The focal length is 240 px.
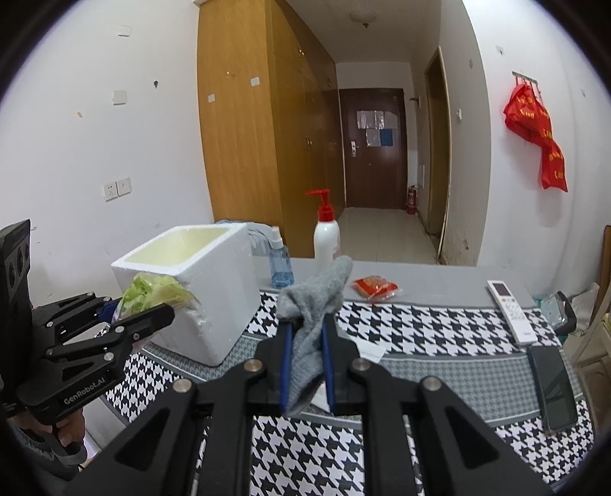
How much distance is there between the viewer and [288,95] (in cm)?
134.5

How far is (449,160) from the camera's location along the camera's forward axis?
1507 mm

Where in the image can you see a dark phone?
(554, 385)

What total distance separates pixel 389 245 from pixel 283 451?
2335 mm

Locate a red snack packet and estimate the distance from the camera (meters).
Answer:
(376, 286), 0.400 meters

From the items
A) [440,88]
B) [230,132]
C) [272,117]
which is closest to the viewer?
[272,117]

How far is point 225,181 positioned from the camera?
1.48m

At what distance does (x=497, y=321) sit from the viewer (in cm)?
29.4

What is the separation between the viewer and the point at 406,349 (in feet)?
0.95

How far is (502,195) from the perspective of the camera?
874 millimetres

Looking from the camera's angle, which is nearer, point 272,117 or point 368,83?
point 272,117

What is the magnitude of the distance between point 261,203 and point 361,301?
121.9 cm

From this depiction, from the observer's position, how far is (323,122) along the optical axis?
7.287 ft

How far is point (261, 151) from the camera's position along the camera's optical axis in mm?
1308

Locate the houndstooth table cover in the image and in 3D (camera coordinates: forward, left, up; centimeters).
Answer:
(439, 328), at (31.3, -21.0, -10.9)

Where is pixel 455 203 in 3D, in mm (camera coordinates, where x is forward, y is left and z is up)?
(1490, -1143, 426)

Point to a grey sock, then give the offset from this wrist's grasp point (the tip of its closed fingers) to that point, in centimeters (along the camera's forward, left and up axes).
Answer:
(313, 301), offset (-2.2, -0.3, 1.7)

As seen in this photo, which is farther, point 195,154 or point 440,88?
point 440,88

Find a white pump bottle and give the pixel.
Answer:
(327, 237)

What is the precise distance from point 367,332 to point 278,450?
0.702ft

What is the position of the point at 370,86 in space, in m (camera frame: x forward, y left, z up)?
(2.723, -0.978, 2.609)

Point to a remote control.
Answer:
[510,305]

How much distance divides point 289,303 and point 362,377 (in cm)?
5.0
